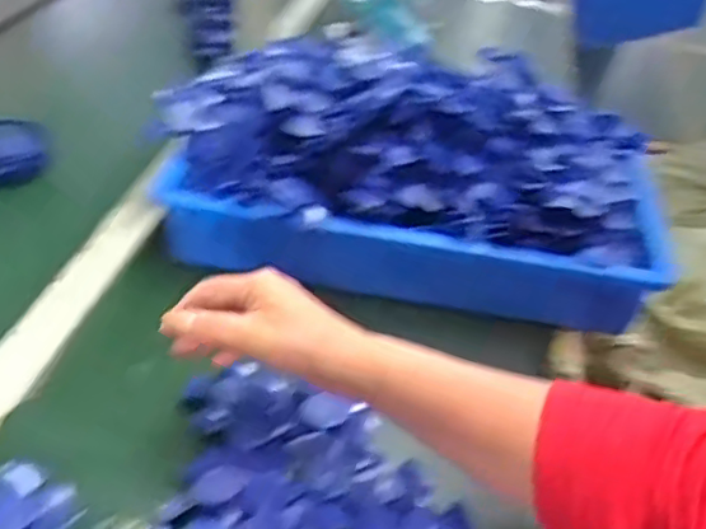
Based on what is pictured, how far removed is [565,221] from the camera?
2.000 ft

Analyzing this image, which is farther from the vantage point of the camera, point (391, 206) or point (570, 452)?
point (391, 206)

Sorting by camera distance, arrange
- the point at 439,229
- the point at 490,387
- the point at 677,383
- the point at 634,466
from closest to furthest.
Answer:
the point at 634,466
the point at 490,387
the point at 439,229
the point at 677,383

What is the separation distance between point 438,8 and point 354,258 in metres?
0.552

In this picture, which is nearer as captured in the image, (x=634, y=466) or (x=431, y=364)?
(x=634, y=466)

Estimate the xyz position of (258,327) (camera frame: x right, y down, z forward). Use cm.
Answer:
(-5.6, 3.8, 46.1)

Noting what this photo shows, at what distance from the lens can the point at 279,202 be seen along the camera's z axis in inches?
24.37

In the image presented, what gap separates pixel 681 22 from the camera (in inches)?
76.11

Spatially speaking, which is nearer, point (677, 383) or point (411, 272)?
point (411, 272)

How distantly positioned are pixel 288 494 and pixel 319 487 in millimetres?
26

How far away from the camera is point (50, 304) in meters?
0.621

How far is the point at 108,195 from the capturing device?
1.038m

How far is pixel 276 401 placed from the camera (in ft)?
1.838

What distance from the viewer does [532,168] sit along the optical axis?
0.629m

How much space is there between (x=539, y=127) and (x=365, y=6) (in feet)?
1.394

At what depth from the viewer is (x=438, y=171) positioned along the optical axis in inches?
24.60

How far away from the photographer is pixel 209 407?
1.796 ft

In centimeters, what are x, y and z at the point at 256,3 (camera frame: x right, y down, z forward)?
(-16.0, -43.1, 127.3)

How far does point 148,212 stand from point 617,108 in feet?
6.469

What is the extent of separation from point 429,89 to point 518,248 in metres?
0.153

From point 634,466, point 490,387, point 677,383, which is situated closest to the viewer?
point 634,466

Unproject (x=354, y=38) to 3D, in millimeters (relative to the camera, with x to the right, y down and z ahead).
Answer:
(2, -303, 1035)

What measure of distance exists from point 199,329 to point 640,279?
34.6 centimetres
